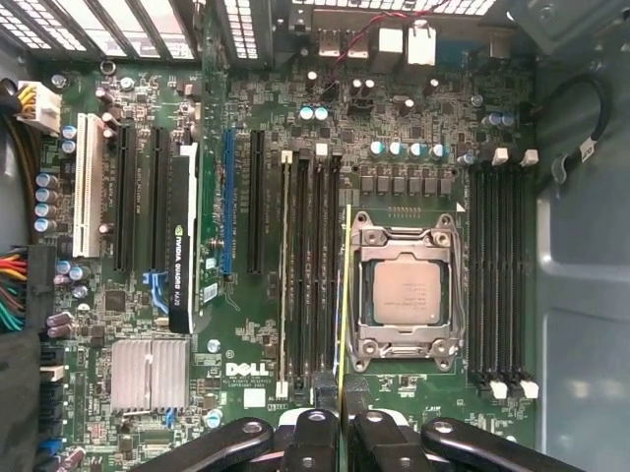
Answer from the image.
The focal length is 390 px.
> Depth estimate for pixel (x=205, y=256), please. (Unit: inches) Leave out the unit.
7.4
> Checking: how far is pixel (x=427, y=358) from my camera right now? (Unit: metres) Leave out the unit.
0.254
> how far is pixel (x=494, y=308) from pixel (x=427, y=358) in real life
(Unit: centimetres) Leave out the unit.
5.5
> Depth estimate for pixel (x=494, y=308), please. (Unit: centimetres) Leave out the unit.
25.6
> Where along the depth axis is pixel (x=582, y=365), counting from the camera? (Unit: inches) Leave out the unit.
8.7
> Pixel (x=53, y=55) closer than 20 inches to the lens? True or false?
True
